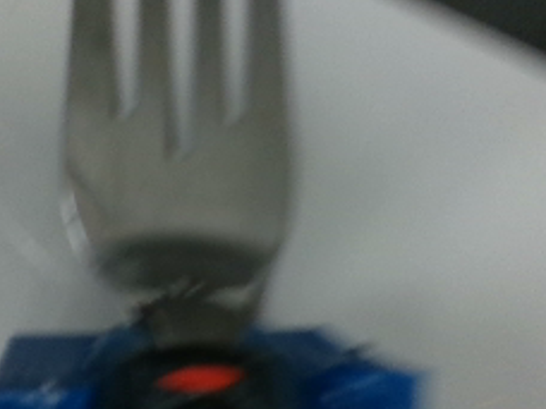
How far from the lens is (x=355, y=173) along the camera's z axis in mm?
147

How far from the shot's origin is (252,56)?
14.4 cm

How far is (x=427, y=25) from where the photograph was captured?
0.532 ft

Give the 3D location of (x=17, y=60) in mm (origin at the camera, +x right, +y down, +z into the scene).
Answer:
(-48, -27, 136)

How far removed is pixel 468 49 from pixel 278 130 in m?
0.052

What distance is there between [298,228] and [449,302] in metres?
0.033

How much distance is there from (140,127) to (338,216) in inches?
1.65

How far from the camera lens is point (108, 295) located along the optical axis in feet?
0.419

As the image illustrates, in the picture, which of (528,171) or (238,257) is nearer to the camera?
(238,257)

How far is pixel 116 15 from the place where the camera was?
14.1 centimetres

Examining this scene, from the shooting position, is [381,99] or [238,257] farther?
[381,99]

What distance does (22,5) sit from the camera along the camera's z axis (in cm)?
13.9

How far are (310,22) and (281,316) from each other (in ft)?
0.205

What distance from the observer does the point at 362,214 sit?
144 millimetres

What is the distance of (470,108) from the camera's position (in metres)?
0.158

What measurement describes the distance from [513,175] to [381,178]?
0.030 meters

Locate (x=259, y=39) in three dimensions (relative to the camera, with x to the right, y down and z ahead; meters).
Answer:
(-0.003, -0.033, 0.146)

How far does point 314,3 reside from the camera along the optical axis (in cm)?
15.6

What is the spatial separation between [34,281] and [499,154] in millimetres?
97

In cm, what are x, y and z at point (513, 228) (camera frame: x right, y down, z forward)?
(4.9, 0.5, 15.2)
